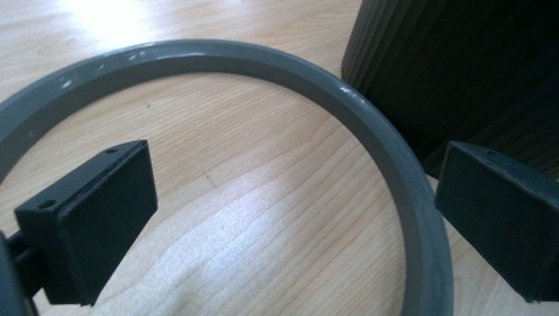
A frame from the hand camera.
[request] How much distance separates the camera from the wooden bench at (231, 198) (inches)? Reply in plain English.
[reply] Seen from the camera, the wooden bench at (231, 198) lies at a depth of 6.6 in.
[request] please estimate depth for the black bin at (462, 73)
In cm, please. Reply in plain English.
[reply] From the viewpoint of this photo, the black bin at (462, 73) is 14.4 cm away.
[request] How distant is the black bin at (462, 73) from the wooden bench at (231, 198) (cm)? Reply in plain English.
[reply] Going straight from the wooden bench at (231, 198) to the black bin at (462, 73) covers 14.1 cm.
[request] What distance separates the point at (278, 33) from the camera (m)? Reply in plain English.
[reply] Measured from the camera, the point at (278, 33) is 0.267 m away.
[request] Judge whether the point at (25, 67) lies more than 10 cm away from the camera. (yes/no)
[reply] yes
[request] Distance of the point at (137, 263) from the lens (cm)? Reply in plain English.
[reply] The point at (137, 263) appears at a camera distance of 14.1 cm.
